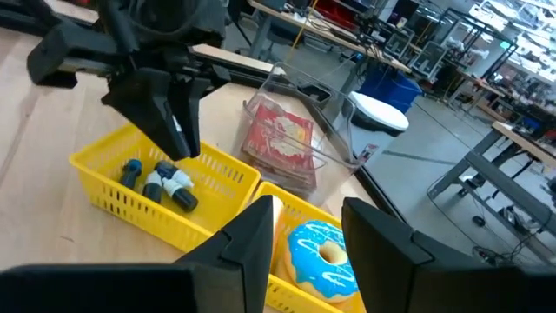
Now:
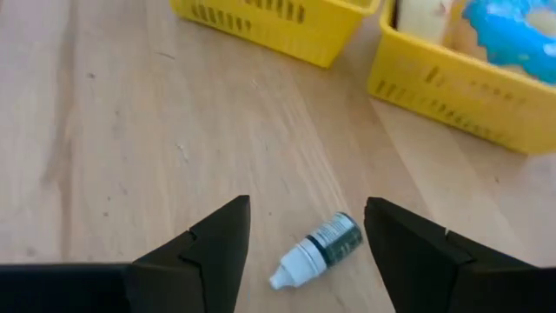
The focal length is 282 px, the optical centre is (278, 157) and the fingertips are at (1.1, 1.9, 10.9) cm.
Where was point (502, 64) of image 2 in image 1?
[302, 280]
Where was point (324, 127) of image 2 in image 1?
out of view
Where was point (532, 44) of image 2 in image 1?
[317, 270]
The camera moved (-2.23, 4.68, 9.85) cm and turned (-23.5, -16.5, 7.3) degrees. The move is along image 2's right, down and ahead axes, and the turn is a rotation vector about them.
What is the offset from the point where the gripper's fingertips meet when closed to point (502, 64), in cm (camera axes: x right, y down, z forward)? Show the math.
Match in image 1: (302, 280)
Lens distortion: small
Corrected for the turn = (302, 280) rotated by (23.5, 16.5, -7.3) degrees = (392, 152)
Parallax in x = 392 − 502 = -110 px
Pixels from centre = 392 − 278 = 114 px
Depth = (focal length × move right − pixels from centre × move ahead) / parallax = (282 × (-2.23) − 114 × 9.85) / (-110) = (-628.86 − 1122.9) / (-110) = -1751.76 / (-110) = 15.9 cm
Right of the camera ≈ 12.8 cm
Down from the camera ≈ -5.3 cm
From the fingertips = (right, down, depth) − fingertips = (12.8, -5.3, 15.9) − (1.1, 1.9, 10.9) = (11.7, -7.2, 5.0) cm
Would closing now pinch that exact spot? no
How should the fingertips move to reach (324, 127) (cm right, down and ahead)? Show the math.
Match in image 1: out of view, so can't triangulate
Depth ≈ 18.1 cm
Right of the camera = (x − centre x) × depth / focal length = (324 − 278) × 18.1 / 282 = 3.0 cm
Down from the camera = (y − centre y) × depth / focal length = (127 − 157) × 18.1 / 282 = -1.9 cm
From the fingertips = (right, down, depth) − fingertips = (3.0, -1.9, 18.1) − (1.1, 1.9, 10.9) = (1.9, -3.8, 7.2) cm
Would closing now pinch that exact spot? no
